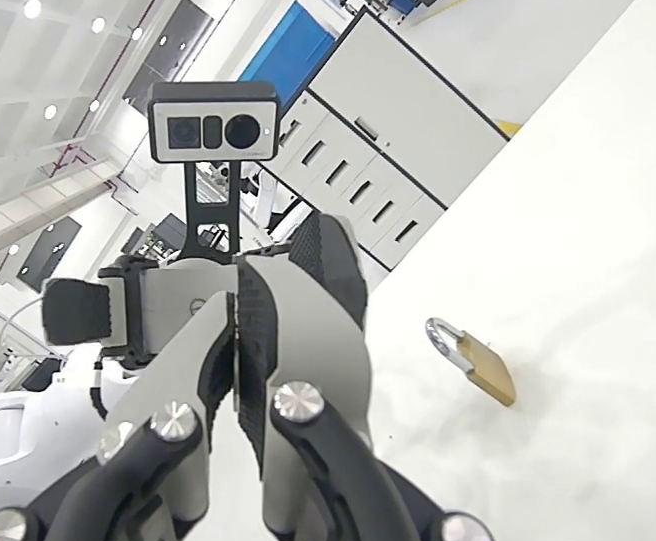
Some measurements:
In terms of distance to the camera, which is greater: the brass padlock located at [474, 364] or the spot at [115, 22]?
The spot at [115, 22].
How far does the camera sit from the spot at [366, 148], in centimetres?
209.9 cm.
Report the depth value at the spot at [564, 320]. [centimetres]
33.0 cm.
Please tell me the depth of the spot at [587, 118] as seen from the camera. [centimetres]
45.6 cm.
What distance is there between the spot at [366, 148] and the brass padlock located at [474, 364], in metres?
1.874 m.
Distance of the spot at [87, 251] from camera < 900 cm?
Yes.
